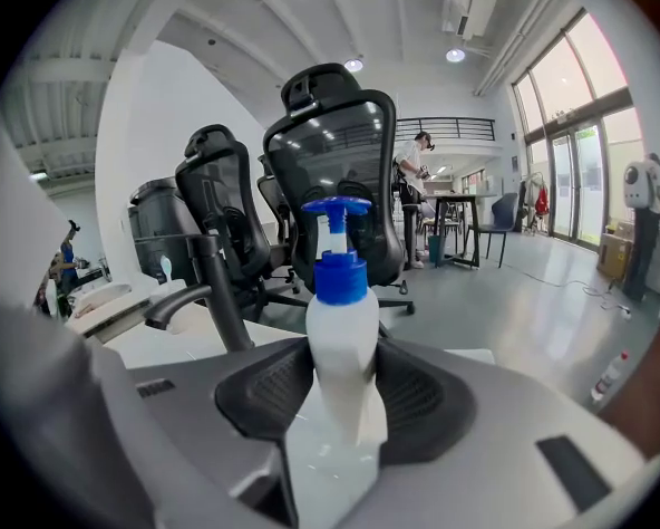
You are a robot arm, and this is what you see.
Prompt: Estimate, in the real 3D scene, the distance from the bottle seen at <340, 301> to pixel <294, 346>.
Response: 4.0 centimeters.

Prompt: How far into the scene is the bottle seen at <340, 301>, counting from the camera?
Response: 9.2 centimeters.

Prompt: If I'm looking through this camera, how far away is pixel <232, 327>?
Response: 20.9 centimeters.

Prompt: how far is it pixel <210, 295> to pixel <367, 140>
Response: 54.0 centimeters.

Prompt: Could you estimate how far pixel <209, 166> is from the camera?
Response: 63.0 centimeters.

Prompt: is pixel <447, 142> nearer to camera compared to pixel <210, 295>
True or false?
Response: False.

Prompt: Check whether pixel <367, 140> lies at a greater depth than pixel <317, 249>. True or false?
Response: False.

